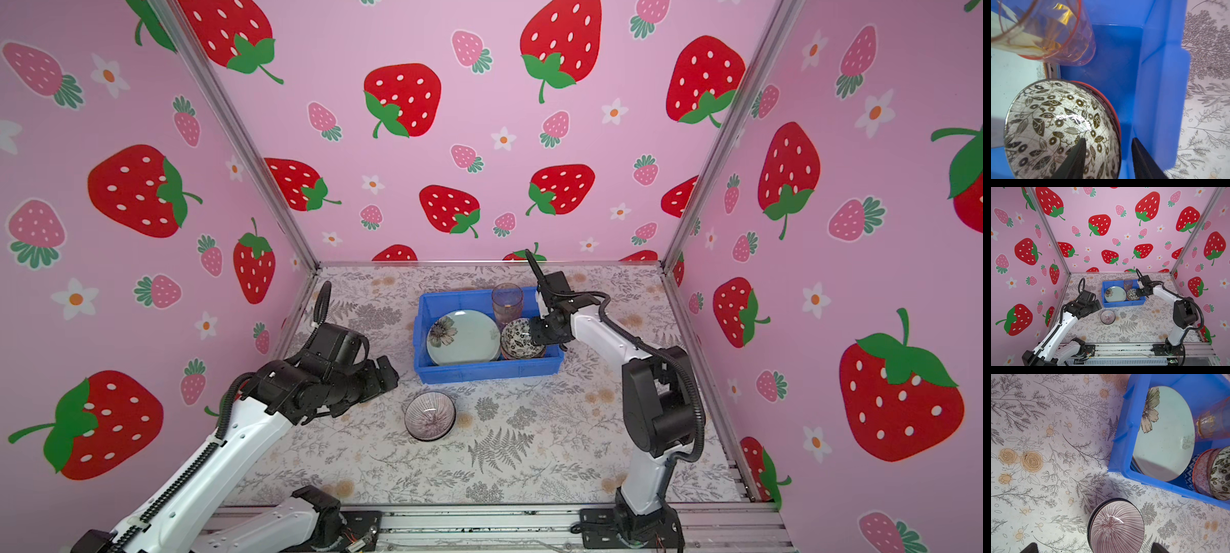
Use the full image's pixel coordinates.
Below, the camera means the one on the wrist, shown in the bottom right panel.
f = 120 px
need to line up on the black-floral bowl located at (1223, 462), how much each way 26.9cm right, 1.0cm up.
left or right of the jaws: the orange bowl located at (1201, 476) Right.
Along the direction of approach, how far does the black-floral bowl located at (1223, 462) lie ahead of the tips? 17.5cm.
